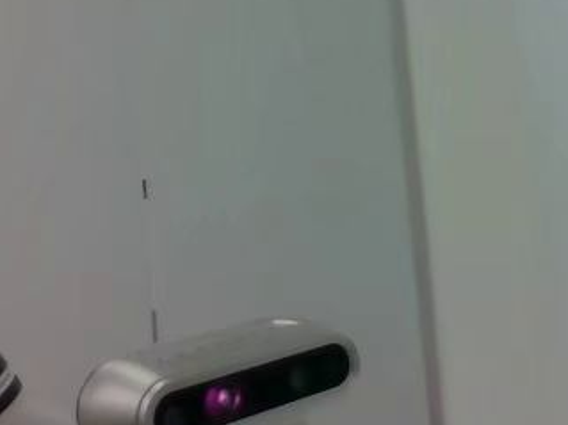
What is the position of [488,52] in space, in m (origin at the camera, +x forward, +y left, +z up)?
(1.088, -0.210, 0.165)

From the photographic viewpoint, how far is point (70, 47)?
4.316 ft

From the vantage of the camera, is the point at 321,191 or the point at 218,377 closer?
the point at 218,377

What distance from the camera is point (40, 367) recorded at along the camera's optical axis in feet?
4.218

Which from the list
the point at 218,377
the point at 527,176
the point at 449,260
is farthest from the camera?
the point at 449,260

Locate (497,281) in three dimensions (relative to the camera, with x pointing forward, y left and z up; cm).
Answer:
(113.5, -22.6, -7.5)

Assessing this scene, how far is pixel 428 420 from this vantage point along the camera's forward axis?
1341mm

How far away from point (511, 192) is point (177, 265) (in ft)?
1.433

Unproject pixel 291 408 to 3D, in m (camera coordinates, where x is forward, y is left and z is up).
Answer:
(0.388, -0.003, -0.069)

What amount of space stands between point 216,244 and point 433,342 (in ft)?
0.968

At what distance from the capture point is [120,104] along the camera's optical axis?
1.319 metres

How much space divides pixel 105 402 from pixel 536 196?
71.6cm

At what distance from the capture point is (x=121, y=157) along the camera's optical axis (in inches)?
51.76

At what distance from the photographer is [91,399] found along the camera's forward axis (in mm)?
382

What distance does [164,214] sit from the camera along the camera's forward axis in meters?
1.317

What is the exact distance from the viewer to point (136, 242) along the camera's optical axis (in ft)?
4.299

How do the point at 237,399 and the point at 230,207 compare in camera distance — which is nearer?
the point at 237,399

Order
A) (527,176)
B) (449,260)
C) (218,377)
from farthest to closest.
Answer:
1. (449,260)
2. (527,176)
3. (218,377)

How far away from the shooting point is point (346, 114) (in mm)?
1355

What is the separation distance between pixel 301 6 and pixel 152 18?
0.185 m

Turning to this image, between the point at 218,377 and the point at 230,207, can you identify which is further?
the point at 230,207

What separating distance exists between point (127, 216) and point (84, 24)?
0.237 m

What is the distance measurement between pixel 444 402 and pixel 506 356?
0.219m
